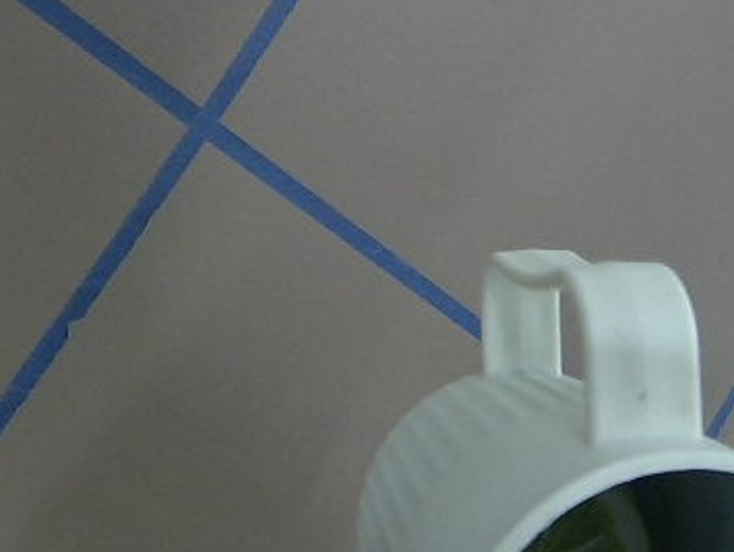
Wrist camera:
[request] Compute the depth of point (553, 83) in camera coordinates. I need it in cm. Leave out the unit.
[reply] 50.5
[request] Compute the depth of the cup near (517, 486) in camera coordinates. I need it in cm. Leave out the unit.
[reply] 19.3
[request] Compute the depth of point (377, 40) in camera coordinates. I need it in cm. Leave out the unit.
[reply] 44.9
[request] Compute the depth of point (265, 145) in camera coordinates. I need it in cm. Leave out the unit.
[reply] 43.3
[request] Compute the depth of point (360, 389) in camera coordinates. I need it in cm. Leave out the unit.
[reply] 48.7
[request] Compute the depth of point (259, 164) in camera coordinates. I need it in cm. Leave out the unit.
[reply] 43.3
